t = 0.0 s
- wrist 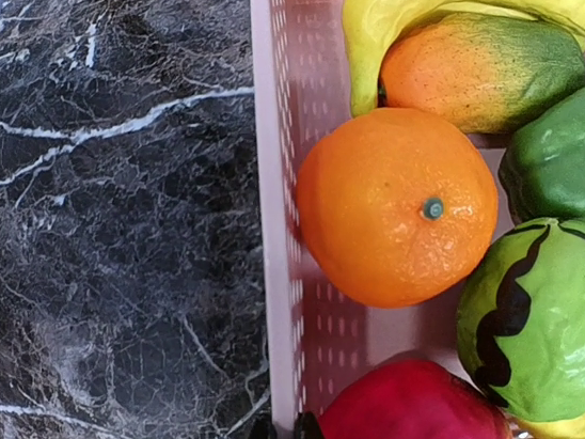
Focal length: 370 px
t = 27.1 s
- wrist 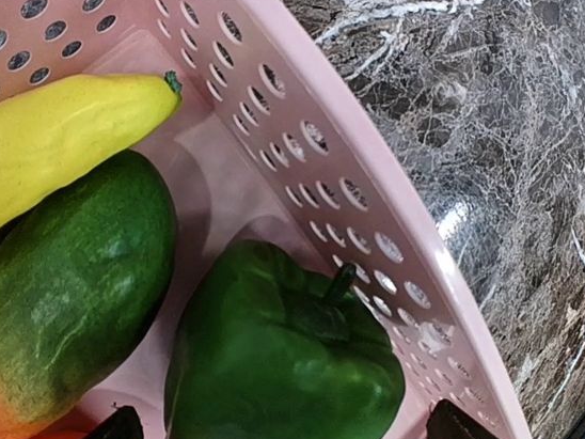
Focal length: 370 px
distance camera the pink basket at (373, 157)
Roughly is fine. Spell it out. Six centimetres
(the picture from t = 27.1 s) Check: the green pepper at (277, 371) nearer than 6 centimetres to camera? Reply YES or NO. NO
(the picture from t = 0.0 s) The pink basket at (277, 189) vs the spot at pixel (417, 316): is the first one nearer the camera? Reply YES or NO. YES
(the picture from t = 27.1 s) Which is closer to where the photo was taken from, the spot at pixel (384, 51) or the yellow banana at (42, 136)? The yellow banana at (42, 136)
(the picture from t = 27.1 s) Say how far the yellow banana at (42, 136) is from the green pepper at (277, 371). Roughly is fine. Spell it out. Eight centimetres
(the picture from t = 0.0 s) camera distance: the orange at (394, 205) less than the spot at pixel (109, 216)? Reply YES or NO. YES
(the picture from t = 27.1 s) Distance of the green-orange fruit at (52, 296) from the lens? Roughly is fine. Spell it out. Eight centimetres
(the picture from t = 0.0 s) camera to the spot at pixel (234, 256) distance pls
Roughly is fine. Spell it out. Eighteen centimetres
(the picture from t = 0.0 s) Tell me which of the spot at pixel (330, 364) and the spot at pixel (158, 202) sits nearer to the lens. The spot at pixel (330, 364)
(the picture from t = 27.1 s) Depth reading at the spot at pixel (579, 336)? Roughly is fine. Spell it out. Twenty-one centimetres
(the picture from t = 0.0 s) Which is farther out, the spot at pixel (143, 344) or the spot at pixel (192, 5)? The spot at pixel (192, 5)
